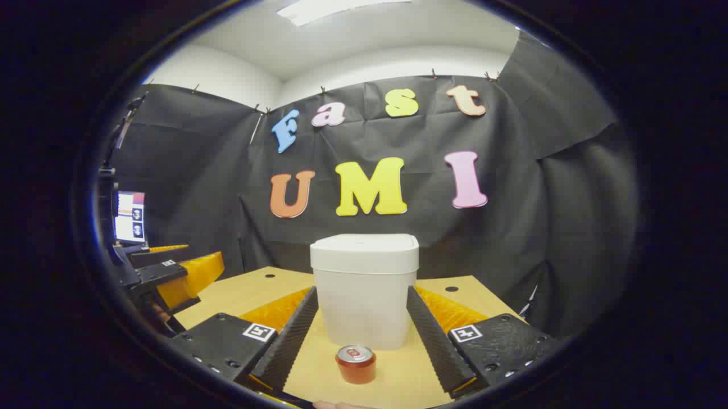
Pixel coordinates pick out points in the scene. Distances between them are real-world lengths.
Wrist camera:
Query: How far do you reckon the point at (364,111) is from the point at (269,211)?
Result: About 0.899 m
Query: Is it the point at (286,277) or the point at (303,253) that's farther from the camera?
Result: The point at (303,253)
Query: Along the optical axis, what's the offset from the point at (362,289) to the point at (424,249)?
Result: About 0.487 m
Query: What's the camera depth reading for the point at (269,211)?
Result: About 1.017 m
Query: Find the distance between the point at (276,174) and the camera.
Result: About 1.055 m
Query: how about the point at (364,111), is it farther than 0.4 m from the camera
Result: Yes
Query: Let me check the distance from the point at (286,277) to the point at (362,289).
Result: About 0.686 m
